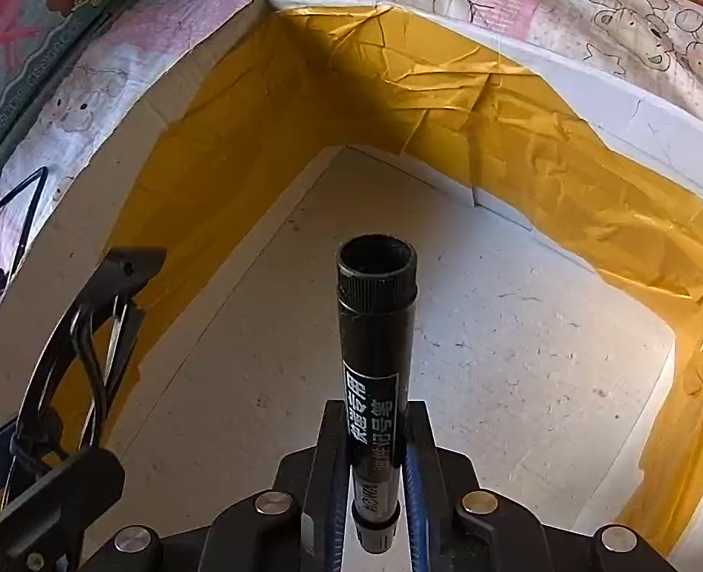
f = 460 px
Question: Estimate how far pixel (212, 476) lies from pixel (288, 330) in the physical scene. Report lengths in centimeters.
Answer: 8.9 centimeters

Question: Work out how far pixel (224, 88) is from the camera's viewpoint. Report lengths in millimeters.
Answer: 183 millimeters

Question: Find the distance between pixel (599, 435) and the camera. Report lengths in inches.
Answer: 7.0 inches

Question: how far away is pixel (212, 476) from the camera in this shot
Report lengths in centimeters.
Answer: 22.0 centimeters

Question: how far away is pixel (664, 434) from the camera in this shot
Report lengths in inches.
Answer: 5.3 inches

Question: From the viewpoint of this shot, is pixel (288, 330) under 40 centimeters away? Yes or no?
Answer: yes

